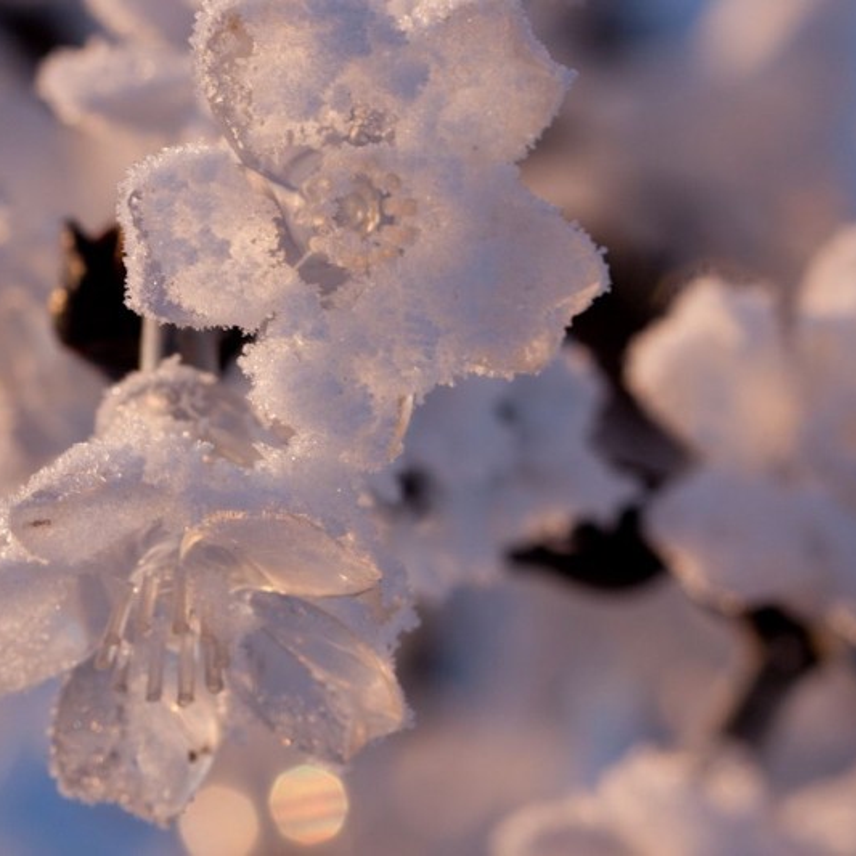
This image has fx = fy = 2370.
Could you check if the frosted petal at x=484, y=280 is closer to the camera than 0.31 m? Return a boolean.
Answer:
true
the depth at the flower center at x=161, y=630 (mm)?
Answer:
approximately 185 mm
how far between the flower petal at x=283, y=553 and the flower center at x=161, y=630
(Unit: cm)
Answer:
approximately 1.8 cm
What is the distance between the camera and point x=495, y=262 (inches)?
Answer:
approximately 6.8 in
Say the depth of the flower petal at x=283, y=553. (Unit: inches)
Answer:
approximately 6.8 in
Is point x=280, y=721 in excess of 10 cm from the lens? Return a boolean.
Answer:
true
